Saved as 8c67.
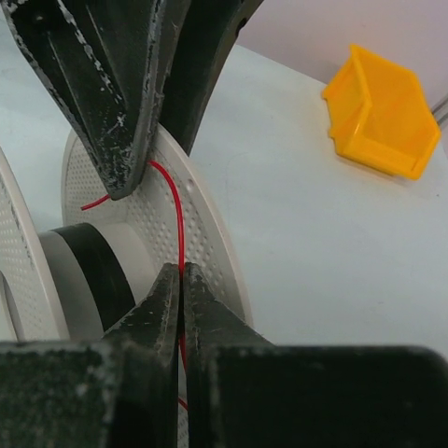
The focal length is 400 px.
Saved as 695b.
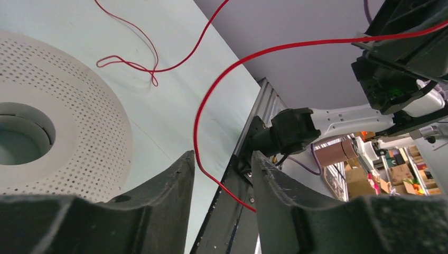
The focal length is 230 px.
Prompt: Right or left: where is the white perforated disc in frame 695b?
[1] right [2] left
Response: [2]

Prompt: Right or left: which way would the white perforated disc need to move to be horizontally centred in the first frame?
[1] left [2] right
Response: [2]

